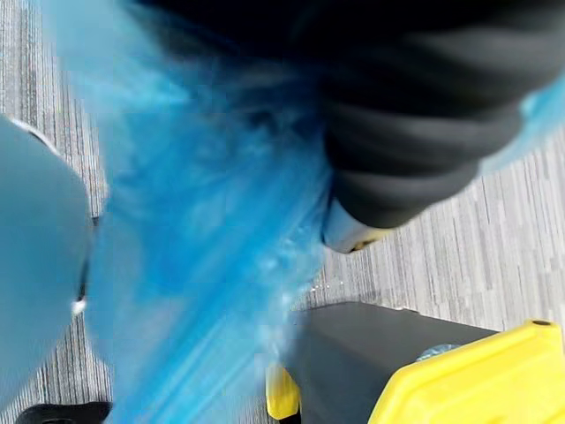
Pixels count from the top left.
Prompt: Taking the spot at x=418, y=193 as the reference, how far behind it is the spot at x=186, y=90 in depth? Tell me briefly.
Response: 2.7 cm farther.

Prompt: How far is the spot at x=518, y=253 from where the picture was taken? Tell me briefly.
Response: It's about 102.1 cm away.

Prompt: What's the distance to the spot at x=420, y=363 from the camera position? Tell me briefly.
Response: It's 26.6 cm away.

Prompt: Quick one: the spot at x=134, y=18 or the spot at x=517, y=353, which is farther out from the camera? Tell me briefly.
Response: That would be the spot at x=517, y=353.

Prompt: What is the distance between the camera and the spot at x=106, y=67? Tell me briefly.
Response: That's 8.8 cm.

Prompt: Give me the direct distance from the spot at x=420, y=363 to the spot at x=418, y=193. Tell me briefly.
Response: roughly 27.8 cm

